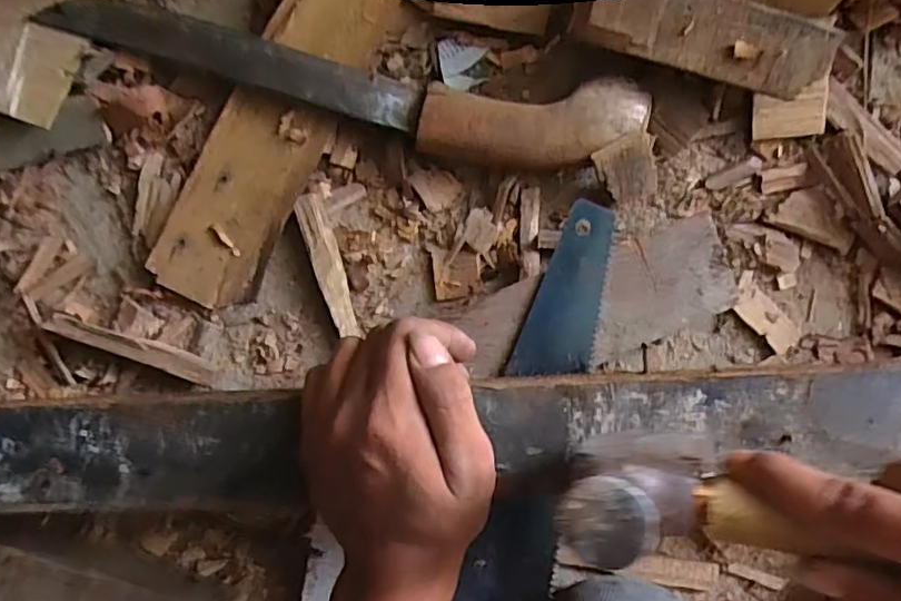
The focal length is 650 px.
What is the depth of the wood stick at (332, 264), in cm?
40.1
